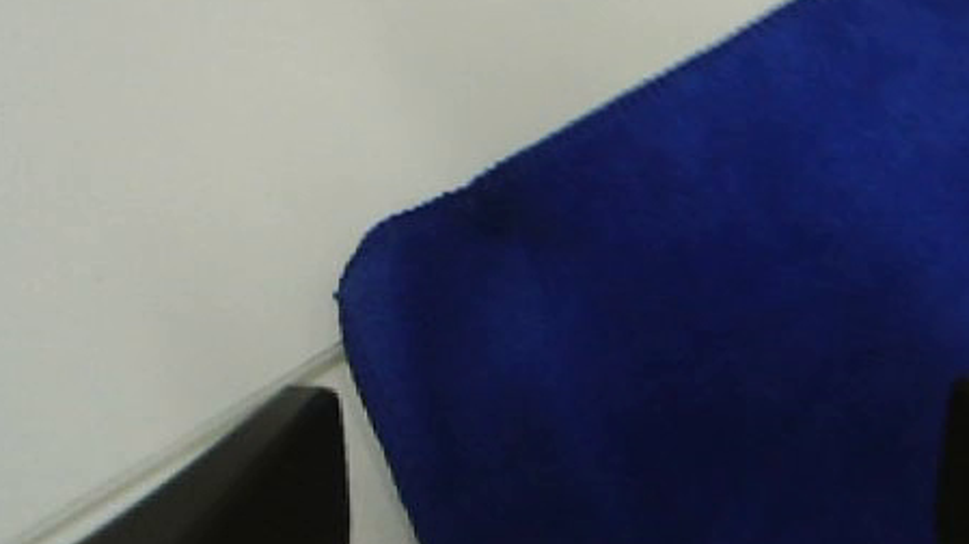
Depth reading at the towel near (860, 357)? Roughly 210 mm.
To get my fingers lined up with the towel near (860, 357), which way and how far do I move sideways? Right: 45 mm.
